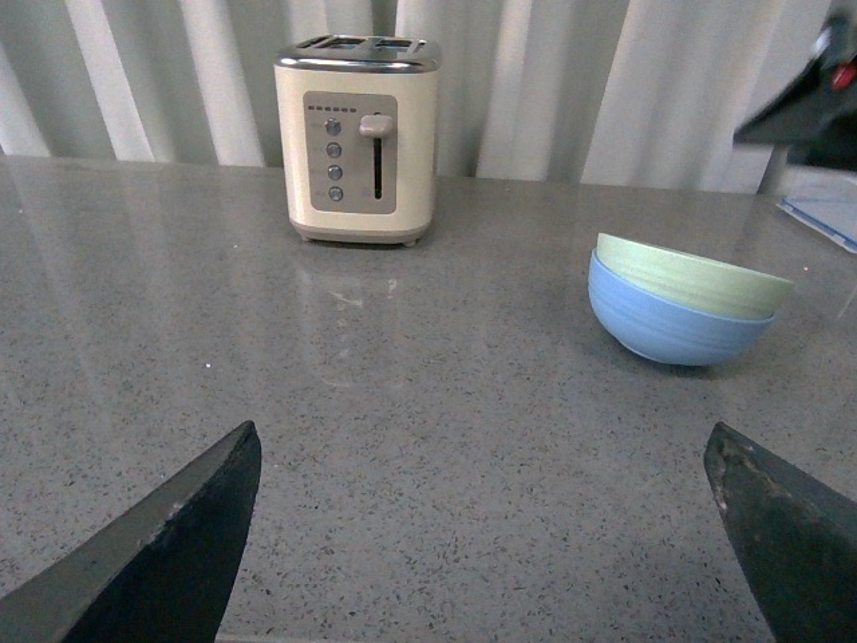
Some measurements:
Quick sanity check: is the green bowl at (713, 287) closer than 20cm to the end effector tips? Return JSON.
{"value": false}
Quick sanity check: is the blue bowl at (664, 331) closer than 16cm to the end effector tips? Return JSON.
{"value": false}
